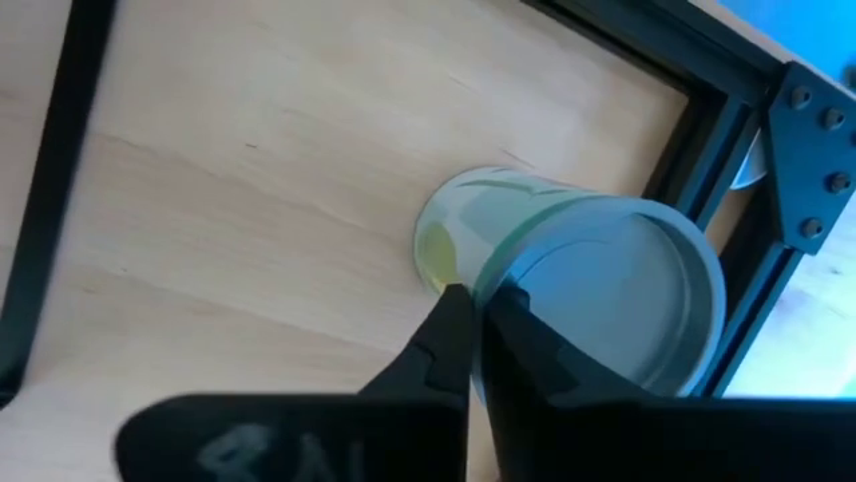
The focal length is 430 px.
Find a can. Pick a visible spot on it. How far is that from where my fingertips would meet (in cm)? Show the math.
Where the fingertips would meet: pixel (467, 312), depth ≈ 10.9 cm
Can: pixel (610, 260), depth ≈ 11.6 cm
Ahead = object depth − fingertip depth = 11.6 − 10.9 = 0.7 cm
Right of the fingertips ≈ 3.9 cm
Down from the fingertips ≈ -1.3 cm
Straight-line distance = √(ahead² + right² + down²) = √(0.7² + 3.9² + (-1.3)²) = 4.2 cm
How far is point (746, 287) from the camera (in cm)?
19.2
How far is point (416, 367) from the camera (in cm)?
6.5
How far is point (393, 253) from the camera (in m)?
0.174
